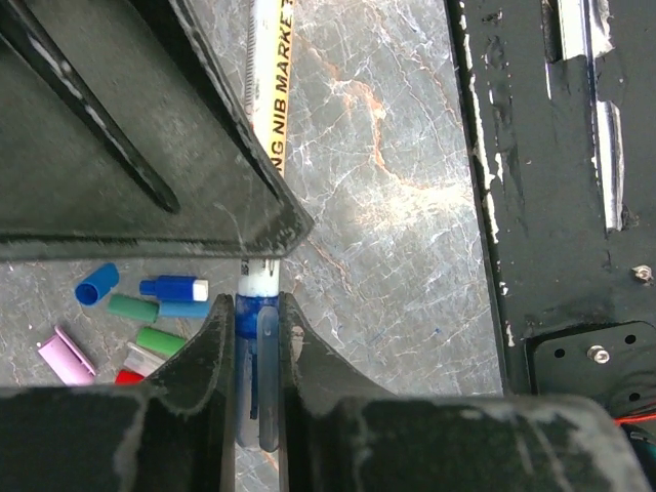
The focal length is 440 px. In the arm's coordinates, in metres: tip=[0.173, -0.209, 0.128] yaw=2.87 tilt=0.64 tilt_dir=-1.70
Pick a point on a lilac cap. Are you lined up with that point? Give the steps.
Lilac cap: at (60, 353)
Where the gripper would land, going straight down: (281, 228)
Error right in the image ~ -0.137 m
Error up in the image ~ -0.076 m
Image right, in the arm's axes = (cos(yaw), sin(yaw)) = (cos(2.87), sin(2.87)) = (-0.963, 0.268)
Image up, in the arm's axes = (-sin(yaw), cos(yaw)) = (-0.268, -0.963)
Move = error right * image right + error up * image up = -0.137 * (-0.963, 0.268) + (-0.076) * (-0.268, -0.963) = (0.152, 0.036) m
Goal = tip + move = (0.173, -0.209) + (0.152, 0.036) = (0.325, -0.173) m
Distance to move = sqrt(0.152**2 + 0.036**2) = 0.156 m
Lined up (within 0.02 m)? 0.156 >= 0.02, so no
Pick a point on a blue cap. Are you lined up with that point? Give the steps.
Blue cap: at (90, 291)
Where the gripper would land, going straight down: (281, 228)
Error right in the image ~ -0.111 m
Error up in the image ~ -0.034 m
Image right, in the arm's axes = (cos(yaw), sin(yaw)) = (cos(2.87), sin(2.87)) = (-0.963, 0.268)
Image up, in the arm's axes = (-sin(yaw), cos(yaw)) = (-0.268, -0.963)
Move = error right * image right + error up * image up = -0.111 * (-0.963, 0.268) + (-0.034) * (-0.268, -0.963) = (0.116, 0.003) m
Goal = tip + move = (0.173, -0.209) + (0.116, 0.003) = (0.289, -0.206) m
Distance to move = sqrt(0.116**2 + 0.003**2) = 0.116 m
Lined up (within 0.02 m)? 0.116 >= 0.02, so no
